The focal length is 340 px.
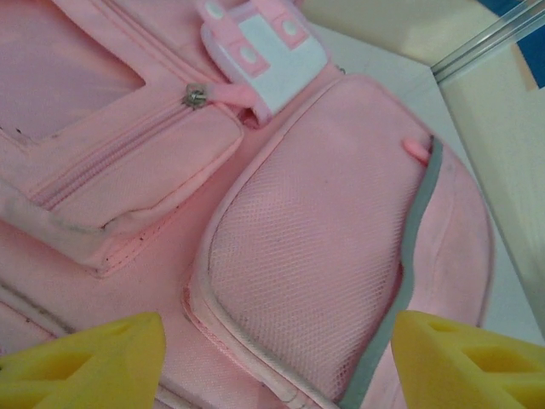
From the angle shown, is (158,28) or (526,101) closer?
(158,28)

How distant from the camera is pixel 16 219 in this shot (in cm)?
11.6

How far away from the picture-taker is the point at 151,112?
15.6 centimetres

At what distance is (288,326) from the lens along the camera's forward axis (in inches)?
5.59

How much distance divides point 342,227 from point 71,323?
135 millimetres

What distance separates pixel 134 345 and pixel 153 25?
0.181 m

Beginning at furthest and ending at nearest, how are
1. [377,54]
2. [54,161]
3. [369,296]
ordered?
[377,54] → [369,296] → [54,161]

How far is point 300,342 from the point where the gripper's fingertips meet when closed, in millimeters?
55

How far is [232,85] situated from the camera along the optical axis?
0.188 meters

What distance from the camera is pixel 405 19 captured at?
51.9cm

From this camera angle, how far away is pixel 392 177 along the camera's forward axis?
232 mm

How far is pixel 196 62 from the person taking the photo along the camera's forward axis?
0.623ft

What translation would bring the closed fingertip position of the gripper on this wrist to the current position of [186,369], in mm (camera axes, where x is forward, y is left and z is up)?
(43, 37, -33)

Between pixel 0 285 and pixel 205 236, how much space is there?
74mm

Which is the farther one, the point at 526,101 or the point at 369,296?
the point at 526,101

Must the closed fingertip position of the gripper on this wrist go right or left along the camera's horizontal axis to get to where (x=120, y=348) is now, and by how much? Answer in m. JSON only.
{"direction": "left", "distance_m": 0.034}

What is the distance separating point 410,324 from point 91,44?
0.191m

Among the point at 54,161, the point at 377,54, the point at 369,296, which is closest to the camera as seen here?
the point at 54,161

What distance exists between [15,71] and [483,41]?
28.66 inches

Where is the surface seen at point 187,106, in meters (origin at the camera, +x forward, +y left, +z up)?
(0.167, 0.043, 0.049)

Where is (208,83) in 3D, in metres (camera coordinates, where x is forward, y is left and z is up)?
(0.184, 0.036, 0.067)

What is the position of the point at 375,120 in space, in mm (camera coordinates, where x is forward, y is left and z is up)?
(244, -75, 61)

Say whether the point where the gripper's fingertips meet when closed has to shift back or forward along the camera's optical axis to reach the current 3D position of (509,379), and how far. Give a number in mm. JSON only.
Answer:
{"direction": "back", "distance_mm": 35}

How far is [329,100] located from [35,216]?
0.181 metres

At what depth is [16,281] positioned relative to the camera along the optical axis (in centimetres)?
12.1

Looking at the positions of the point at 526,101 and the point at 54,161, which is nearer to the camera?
the point at 54,161

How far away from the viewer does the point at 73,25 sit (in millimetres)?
170
